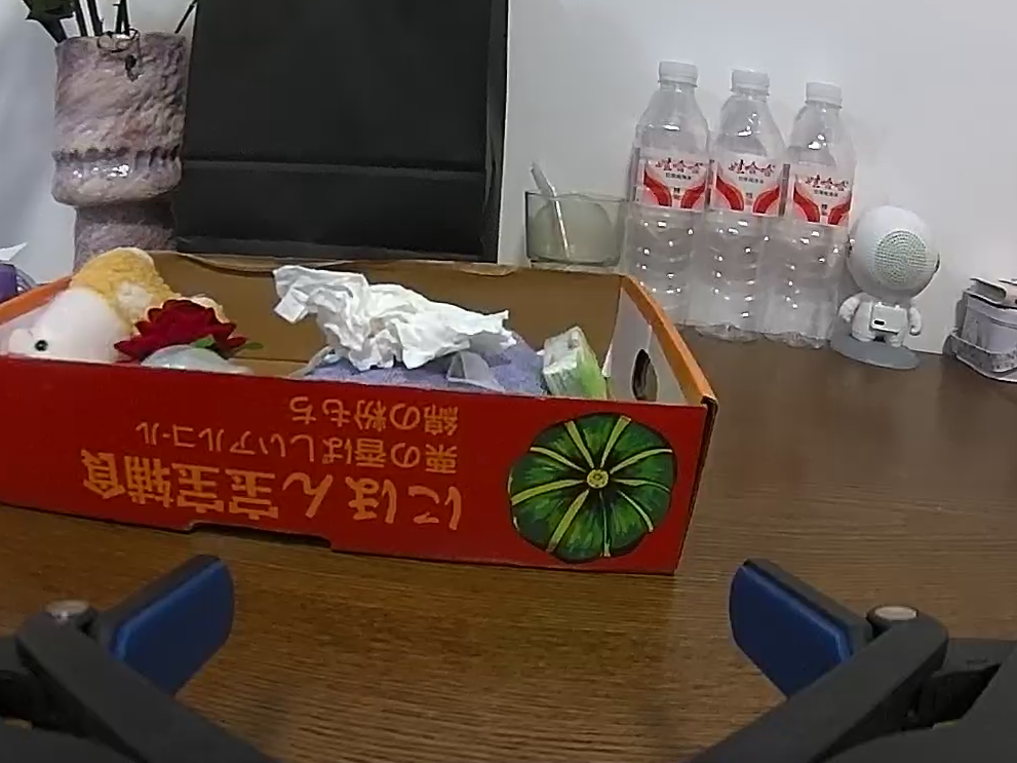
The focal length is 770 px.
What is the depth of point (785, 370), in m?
0.550
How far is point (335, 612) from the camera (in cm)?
24.9
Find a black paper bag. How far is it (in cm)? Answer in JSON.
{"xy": [347, 67], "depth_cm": 53.8}
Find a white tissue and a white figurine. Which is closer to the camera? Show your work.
White tissue: pixel (369, 321), depth ≈ 32.1 cm
White figurine: pixel (889, 252), depth ≈ 55.8 cm
Comparison: 32.1 < 55.8
Closer: white tissue
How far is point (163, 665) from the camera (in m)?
0.101
